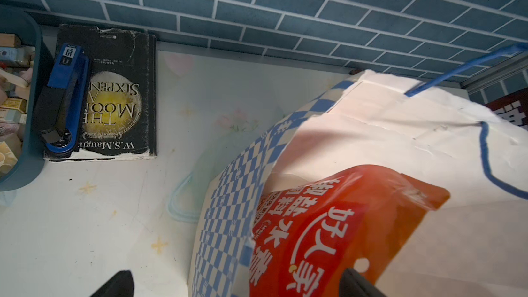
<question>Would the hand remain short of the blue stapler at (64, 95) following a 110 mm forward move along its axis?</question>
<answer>Yes.</answer>
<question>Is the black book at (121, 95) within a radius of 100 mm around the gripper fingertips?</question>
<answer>No.</answer>
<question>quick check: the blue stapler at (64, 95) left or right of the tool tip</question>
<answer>left</answer>
